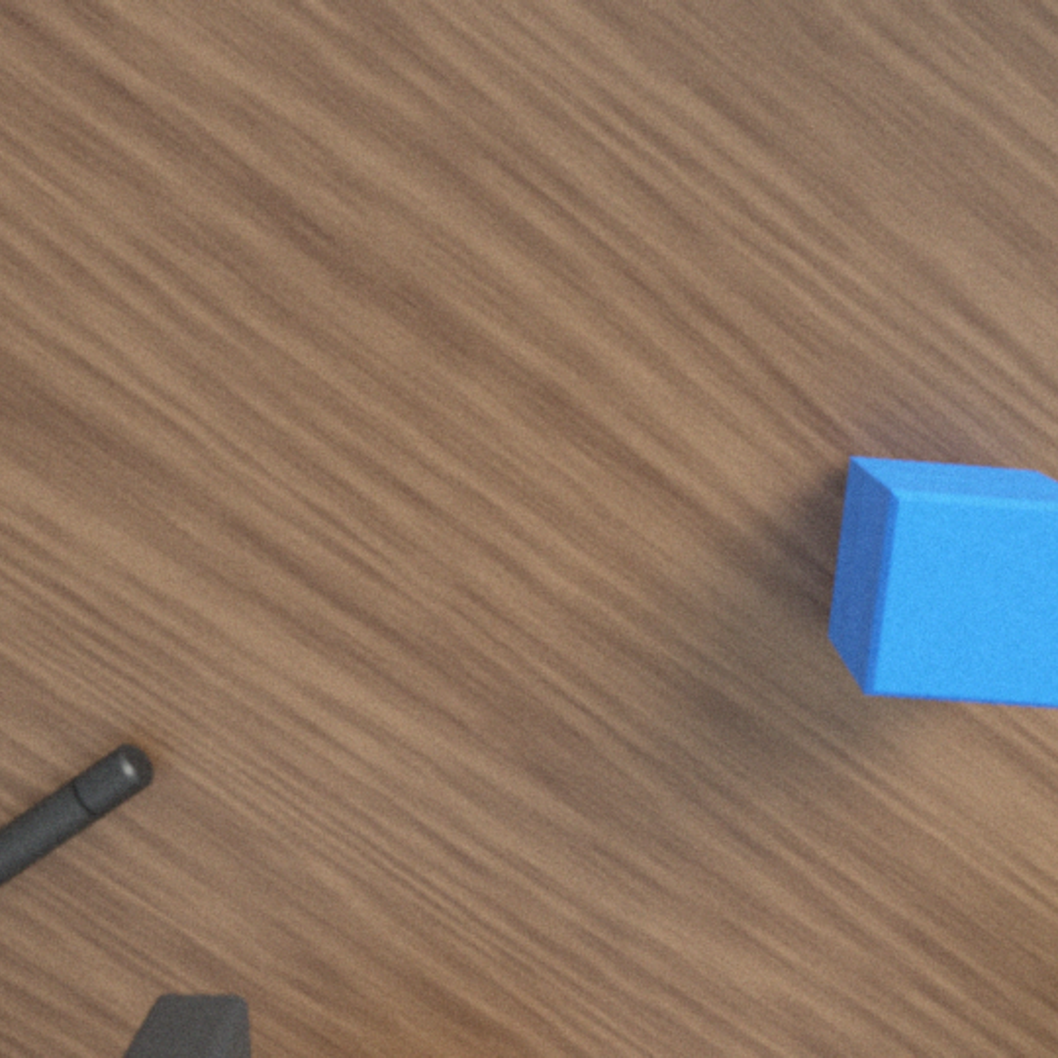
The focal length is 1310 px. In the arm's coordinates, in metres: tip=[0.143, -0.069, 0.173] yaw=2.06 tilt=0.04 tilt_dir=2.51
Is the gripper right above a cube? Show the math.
Cube: pixel (962, 582)
Where the gripper would land: (650, 693)
Offset right in the picture ≈ 0.051 m
Offset up in the picture ≈ 0.032 m
Picture right, in the arm's axes = (cos(yaw), sin(yaw)) = (cos(2.06), sin(2.06)) = (-0.470, 0.883)
Picture up, in the arm's axes = (-sin(yaw), cos(yaw)) = (-0.883, -0.470)
Move = offset right * picture right + offset up * picture up = 0.051 * (-0.470, 0.883) + 0.032 * (-0.883, -0.470) = (-0.052, 0.030) m
Target = tip + move = (0.143, -0.069) + (-0.052, 0.030) = (0.091, -0.039) m
Distance to move = sqrt((-0.052)^2 + 0.030^2) = 0.060 m
Lined up (within 0.02 m)? 0.060 >= 0.02, so no
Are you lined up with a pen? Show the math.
Pen: pixel (14, 847)
Where the gripper would land: (650, 693)
Offset right in the picture ≈ -0.126 m
Offset up in the picture ≈ -0.028 m
Picture right, in the arm's axes = (cos(yaw), sin(yaw)) = (cos(2.06), sin(2.06)) = (-0.470, 0.883)
Picture up, in the arm's axes = (-sin(yaw), cos(yaw)) = (-0.883, -0.470)
Move = offset right * picture right + offset up * picture up = -0.126 * (-0.470, 0.883) + (-0.028) * (-0.883, -0.470) = (0.084, -0.098) m
Target = tip + move = (0.143, -0.069) + (0.084, -0.098) = (0.227, -0.167) m
Distance to move = sqrt(0.084^2 + (-0.098)^2) = 0.129 m
Lined up (within 0.02 m)? 0.129 >= 0.02, so no
